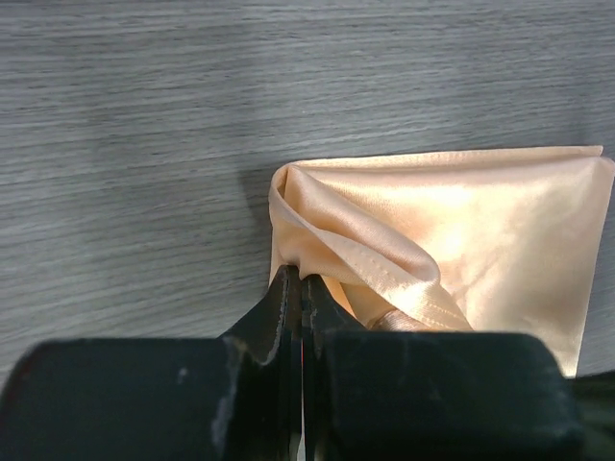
From the camera's point of view, how much farther is point (354, 54) than point (37, 92)? In m, please.
Answer:
0.025 m
From the camera's point of view, how much farther is point (558, 182) than point (132, 68)?
a: 0.033 m b: 0.020 m c: 0.054 m d: 0.087 m
Answer:
c: 0.054 m
From the camera's point of view, how much farther is point (564, 64) than point (128, 84)?
a: 0.047 m b: 0.088 m
Answer:
a: 0.047 m
Depth estimate for point (392, 268), please.
a: 0.548 m b: 0.156 m c: 0.237 m d: 0.360 m
Answer:
b: 0.156 m
If you measured straight from point (558, 182) to point (128, 84) with a ruler, what would you get?
a: 0.195 m b: 0.102 m
Answer:
a: 0.195 m
